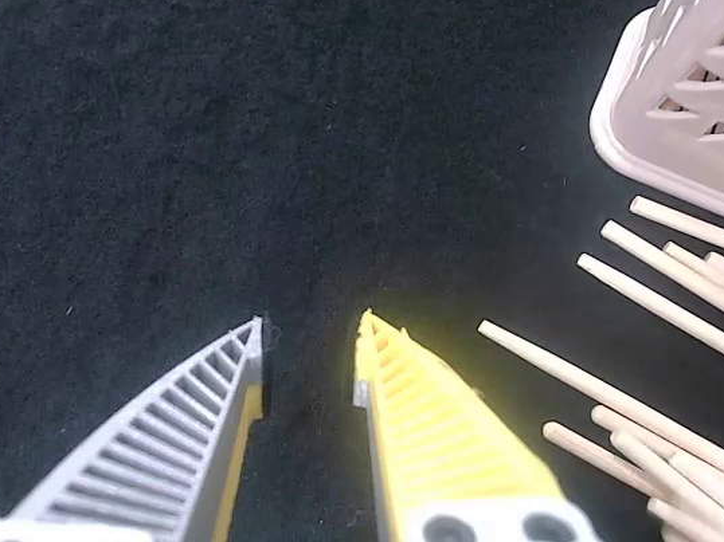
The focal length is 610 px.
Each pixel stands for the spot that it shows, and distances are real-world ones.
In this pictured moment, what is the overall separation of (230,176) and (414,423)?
4.90 inches

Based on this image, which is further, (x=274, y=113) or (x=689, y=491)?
(x=274, y=113)

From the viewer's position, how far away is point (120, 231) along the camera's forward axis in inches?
7.72

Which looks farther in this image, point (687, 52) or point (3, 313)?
point (3, 313)

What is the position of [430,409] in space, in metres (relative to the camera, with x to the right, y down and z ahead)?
(0.012, 0.024, 0.110)

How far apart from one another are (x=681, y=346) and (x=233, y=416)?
15.2cm

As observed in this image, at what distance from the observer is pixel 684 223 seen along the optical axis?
19.8 centimetres

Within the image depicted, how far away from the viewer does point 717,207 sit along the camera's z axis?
0.651ft

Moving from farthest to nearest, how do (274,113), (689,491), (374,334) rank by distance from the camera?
(274,113) → (689,491) → (374,334)

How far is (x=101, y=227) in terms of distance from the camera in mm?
196

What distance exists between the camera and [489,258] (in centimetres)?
20.0

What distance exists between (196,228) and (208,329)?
3.4 cm

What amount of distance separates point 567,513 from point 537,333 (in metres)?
0.118

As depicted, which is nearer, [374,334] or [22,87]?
[374,334]

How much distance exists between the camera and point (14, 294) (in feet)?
0.619

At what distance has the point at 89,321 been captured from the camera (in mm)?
188

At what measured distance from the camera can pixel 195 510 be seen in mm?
78

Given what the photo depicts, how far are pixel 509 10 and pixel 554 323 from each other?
0.386 ft

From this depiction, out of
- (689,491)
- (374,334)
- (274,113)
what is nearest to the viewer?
(374,334)

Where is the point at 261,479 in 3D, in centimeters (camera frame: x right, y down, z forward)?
(-2.9, 6.0, 17.8)

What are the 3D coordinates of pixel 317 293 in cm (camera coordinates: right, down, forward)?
(-1.4, 0.7, 19.4)

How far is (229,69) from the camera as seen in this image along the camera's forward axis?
214 mm

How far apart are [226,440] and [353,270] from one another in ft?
0.352
